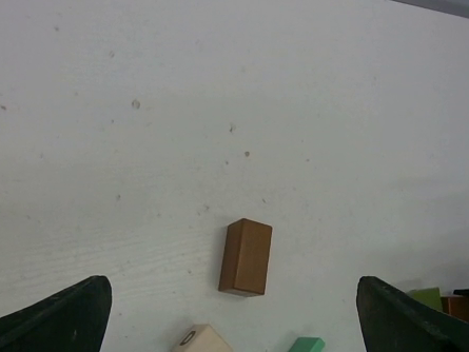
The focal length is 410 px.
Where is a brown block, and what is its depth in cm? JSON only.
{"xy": [246, 257], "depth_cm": 34.1}
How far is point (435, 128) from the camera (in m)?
0.54
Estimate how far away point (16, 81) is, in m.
0.31
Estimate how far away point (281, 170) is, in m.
0.41
